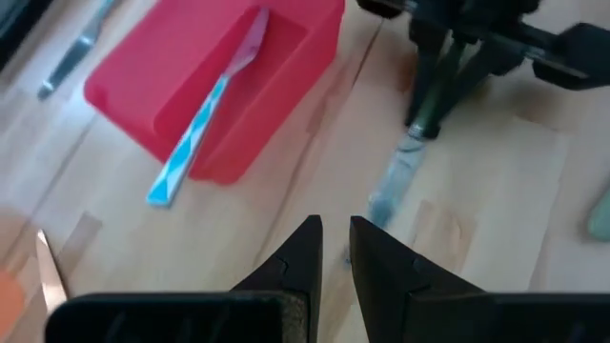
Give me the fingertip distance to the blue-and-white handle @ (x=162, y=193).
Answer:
Roughly 0.116 metres
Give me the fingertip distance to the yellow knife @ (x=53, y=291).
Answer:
Roughly 0.280 metres
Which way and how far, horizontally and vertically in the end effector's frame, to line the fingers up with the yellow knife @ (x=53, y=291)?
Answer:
0.224 metres to the left and 0.125 metres down
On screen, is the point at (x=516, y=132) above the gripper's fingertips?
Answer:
Yes
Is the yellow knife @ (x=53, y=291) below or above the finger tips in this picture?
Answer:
Below
